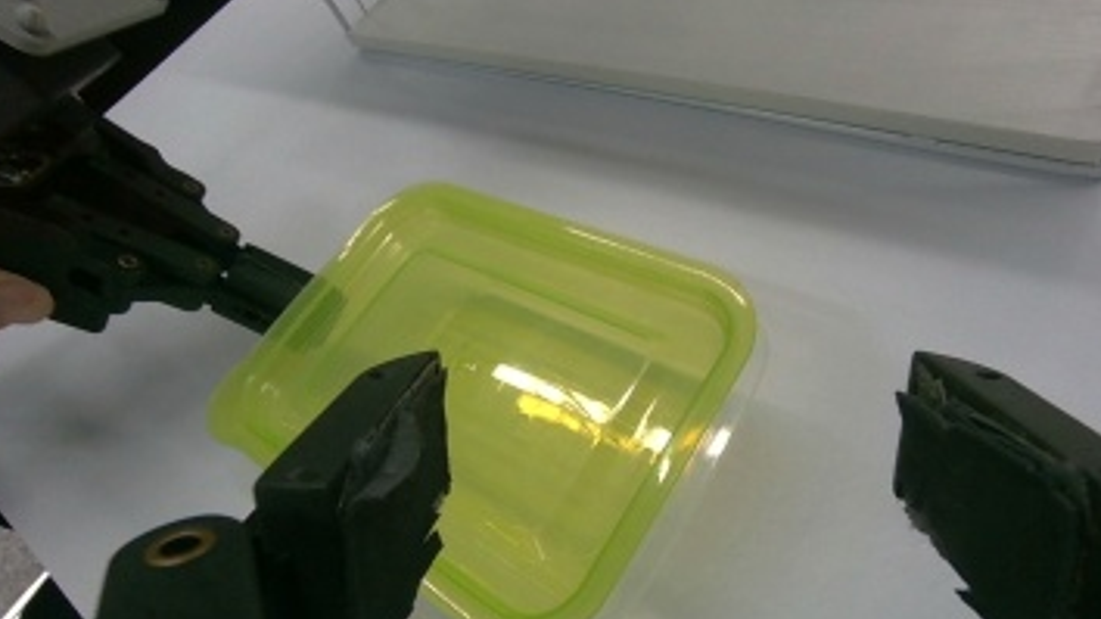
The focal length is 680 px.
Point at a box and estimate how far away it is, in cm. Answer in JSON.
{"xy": [502, 405], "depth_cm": 24.2}
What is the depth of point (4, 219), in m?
0.191
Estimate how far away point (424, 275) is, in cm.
23.7
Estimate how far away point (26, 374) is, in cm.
34.2
